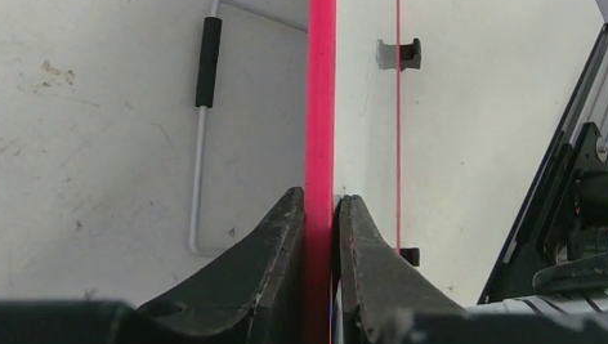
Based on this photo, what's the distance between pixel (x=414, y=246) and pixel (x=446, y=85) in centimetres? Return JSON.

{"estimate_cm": 14.4}

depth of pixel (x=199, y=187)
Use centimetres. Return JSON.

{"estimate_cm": 32.6}

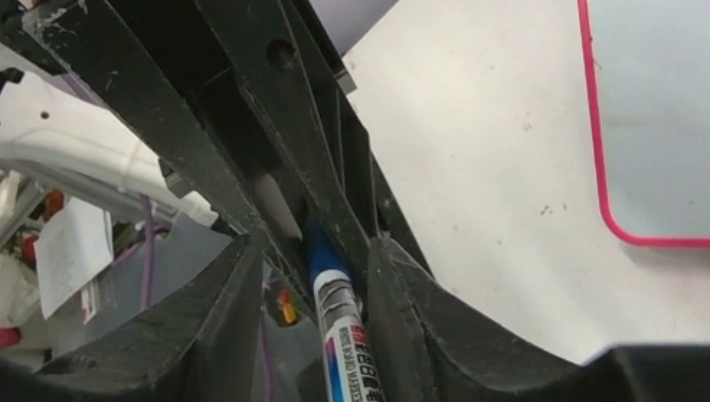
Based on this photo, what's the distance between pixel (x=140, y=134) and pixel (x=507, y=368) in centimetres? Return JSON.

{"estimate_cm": 13.0}

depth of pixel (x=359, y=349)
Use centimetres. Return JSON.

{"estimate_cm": 12.7}

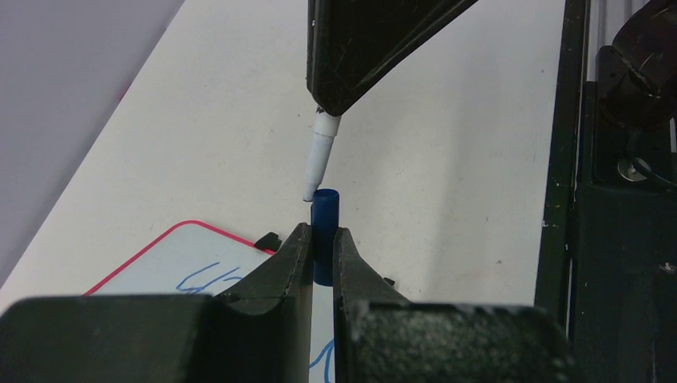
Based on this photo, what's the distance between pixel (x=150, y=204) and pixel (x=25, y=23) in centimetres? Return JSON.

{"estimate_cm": 30.6}

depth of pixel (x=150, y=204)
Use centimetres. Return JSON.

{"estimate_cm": 51.2}

